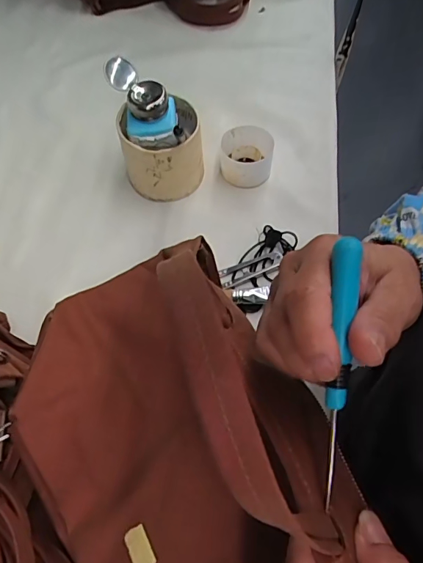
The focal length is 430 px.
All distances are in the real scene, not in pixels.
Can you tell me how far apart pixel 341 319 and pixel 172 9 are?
0.620 meters

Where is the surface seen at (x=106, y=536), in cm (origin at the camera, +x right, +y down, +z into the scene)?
(-7.2, 17.4, 29.0)

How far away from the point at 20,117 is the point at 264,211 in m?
0.335

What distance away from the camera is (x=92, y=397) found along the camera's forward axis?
30.8 cm

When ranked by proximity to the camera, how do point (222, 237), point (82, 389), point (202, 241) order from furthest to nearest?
point (222, 237) → point (202, 241) → point (82, 389)

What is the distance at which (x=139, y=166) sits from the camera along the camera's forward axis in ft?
1.456

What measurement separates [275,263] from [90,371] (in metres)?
0.219

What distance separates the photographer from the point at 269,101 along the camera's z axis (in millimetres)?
540

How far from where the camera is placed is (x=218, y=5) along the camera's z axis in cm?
60.8

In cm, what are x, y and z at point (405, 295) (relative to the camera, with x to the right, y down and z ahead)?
(9.2, 0.6, 20.3)

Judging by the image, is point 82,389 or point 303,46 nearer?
point 82,389

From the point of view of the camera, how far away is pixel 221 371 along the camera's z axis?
0.142 metres

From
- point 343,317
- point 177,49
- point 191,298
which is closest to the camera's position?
point 191,298

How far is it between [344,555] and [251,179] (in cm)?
38.2

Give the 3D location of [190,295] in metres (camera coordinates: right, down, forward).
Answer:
(-0.008, 0.005, 0.157)

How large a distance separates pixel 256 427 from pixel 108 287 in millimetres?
248

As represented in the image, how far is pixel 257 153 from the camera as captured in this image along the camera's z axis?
49.5 centimetres

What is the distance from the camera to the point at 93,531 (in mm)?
293

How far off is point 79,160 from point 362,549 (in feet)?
1.512

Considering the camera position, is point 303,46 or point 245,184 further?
point 303,46

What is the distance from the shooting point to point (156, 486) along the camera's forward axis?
0.298 m

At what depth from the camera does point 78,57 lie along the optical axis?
614mm

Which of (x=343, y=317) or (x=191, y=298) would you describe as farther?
(x=343, y=317)
